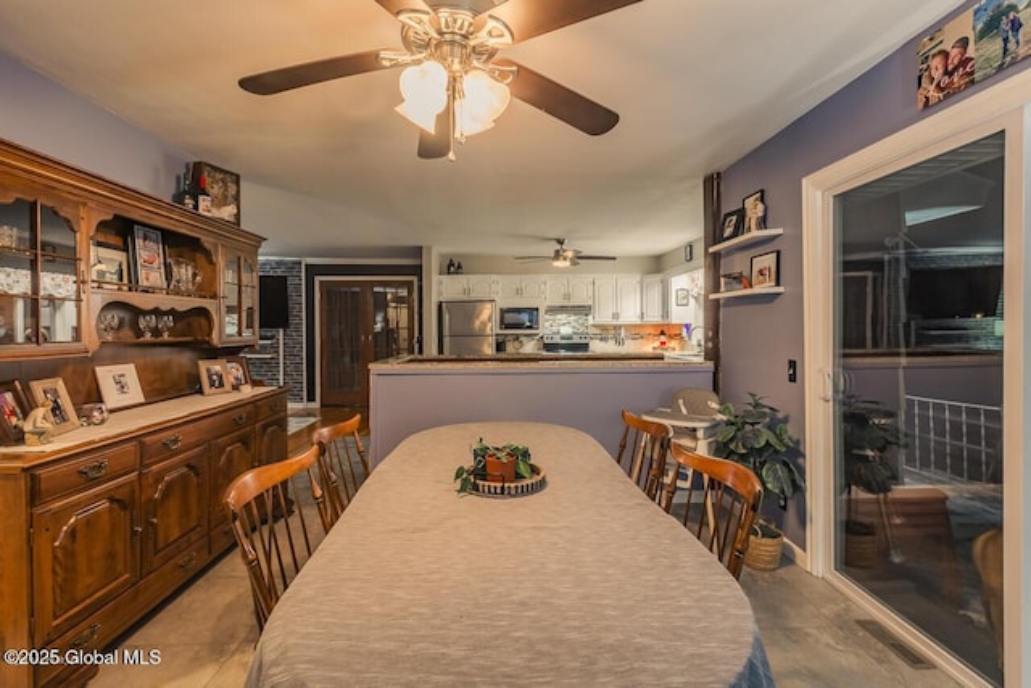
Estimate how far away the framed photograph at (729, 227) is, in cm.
309.4
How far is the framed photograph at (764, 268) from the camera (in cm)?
277.5
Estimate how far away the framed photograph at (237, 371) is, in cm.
318.2
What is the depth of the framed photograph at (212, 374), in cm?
299.2
